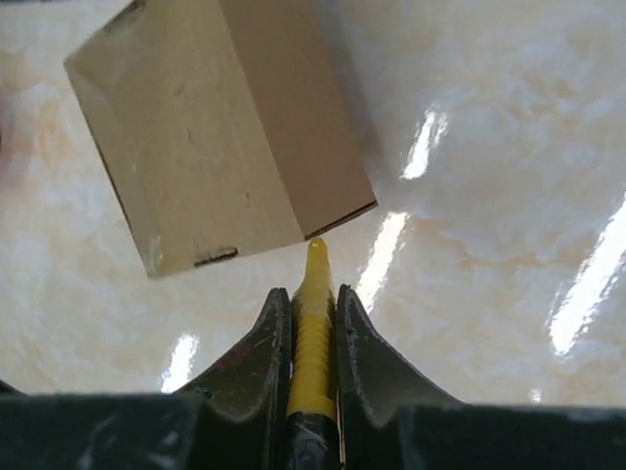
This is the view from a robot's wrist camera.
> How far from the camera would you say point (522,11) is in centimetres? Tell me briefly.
Looks like 20.9 cm.
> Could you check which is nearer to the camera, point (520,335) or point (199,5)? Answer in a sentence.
Point (199,5) sits closer.
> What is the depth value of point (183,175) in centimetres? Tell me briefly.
20.8 cm, roughly.
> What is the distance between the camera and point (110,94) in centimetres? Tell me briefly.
Maybe 21.5 cm.
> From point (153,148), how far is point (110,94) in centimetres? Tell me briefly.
approx 3.1 cm
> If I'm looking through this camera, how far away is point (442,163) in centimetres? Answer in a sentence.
Its depth is about 23.7 cm.
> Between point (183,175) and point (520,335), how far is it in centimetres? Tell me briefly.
Best guess: 18.0 cm.
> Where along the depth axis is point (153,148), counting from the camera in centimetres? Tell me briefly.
21.1 cm.
